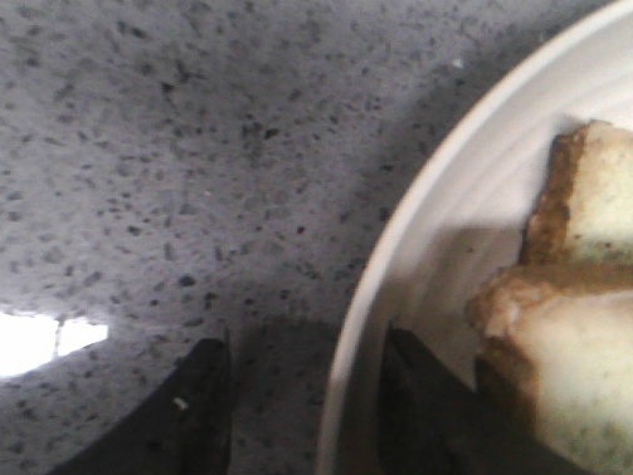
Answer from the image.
Give me the range from the camera to the point at 302,136. [cm]
13 cm
Depth reading at the point at 385,212? [cm]
13 cm
Is the point at 593,351 nearer to the camera than the point at 155,216, or the other way round?
the point at 593,351
Let me know whether the point at 366,404 is farther from the camera than 6.7 cm. True or false?
true
distance from the point at 593,351 to the point at 155,216? [cm]
8 cm
I want to know how far the point at 477,461 is from the camera. [cm]
7 cm
What is the distance between the point at 366,404 and the point at 385,212, measured point to point? [cm]
4 cm
What's the z-distance of the point at 500,123 from the camera? [cm]
12 cm
